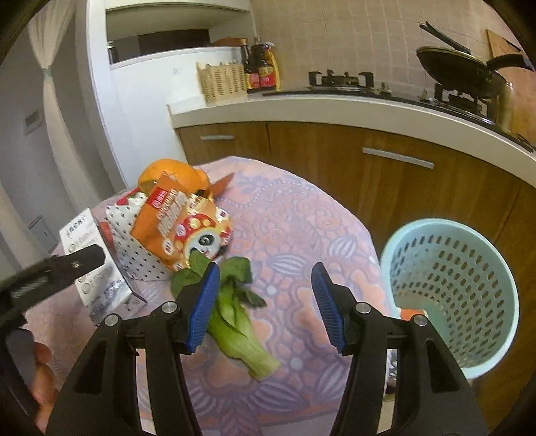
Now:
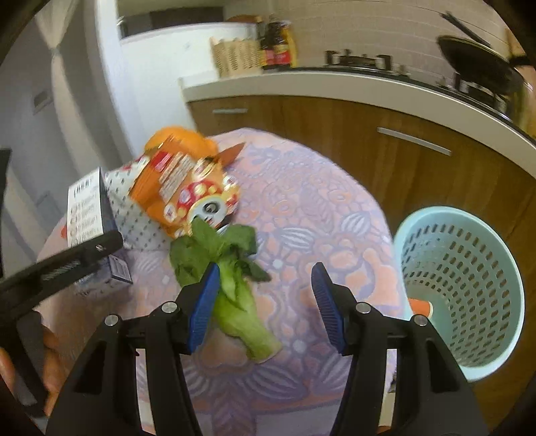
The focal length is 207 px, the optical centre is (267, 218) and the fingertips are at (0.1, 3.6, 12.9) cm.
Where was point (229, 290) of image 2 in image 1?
[229, 317]
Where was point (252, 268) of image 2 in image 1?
[248, 295]
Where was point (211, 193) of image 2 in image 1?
[205, 225]
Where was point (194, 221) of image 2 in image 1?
[192, 254]
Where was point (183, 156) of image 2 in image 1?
[178, 191]
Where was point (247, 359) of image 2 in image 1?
[250, 378]
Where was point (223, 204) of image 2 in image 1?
[217, 236]
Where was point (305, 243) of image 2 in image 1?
[296, 269]
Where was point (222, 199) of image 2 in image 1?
[216, 231]
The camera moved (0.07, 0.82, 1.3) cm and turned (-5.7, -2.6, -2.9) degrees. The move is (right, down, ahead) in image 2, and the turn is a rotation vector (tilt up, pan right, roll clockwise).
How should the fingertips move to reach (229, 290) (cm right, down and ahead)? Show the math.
Match in image 1: (229, 317)
Lens distortion: small
Without the rotation = (229, 317) rotated by (5.7, 2.6, 2.9) degrees = (236, 290)
Disparity in x = 236 - 229 = 7 px, too small to triangulate
Estimated depth ≈ 12.9 cm
Right of the camera ≈ -2.5 cm
Down from the camera ≈ 4.8 cm
Offset = (right, down, depth) - fingertips = (-2.5, 4.8, 12.9) - (0.1, 3.6, 12.9) = (-2.6, 1.2, 0.0) cm
Would closing now pinch that exact spot? maybe
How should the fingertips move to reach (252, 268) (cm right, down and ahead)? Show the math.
Match in image 1: (248, 295)
Lens distortion: small
Without the rotation = (248, 295) rotated by (5.7, 2.6, 2.9) degrees = (255, 271)
Disparity in x = 255 - 252 = 3 px, too small to triangulate
Estimated depth ≈ 14.4 cm
Right of the camera = (x - centre x) * depth / focal length = (252 - 267) * 14.4 / 207 = -1.0 cm
Down from the camera = (y - centre y) * depth / focal length = (268 - 218) * 14.4 / 207 = 3.5 cm
Offset = (right, down, depth) - fingertips = (-1.0, 3.5, 14.4) - (0.1, 3.6, 12.9) = (-1.1, -0.1, 1.5) cm
Would closing now pinch that exact spot? maybe
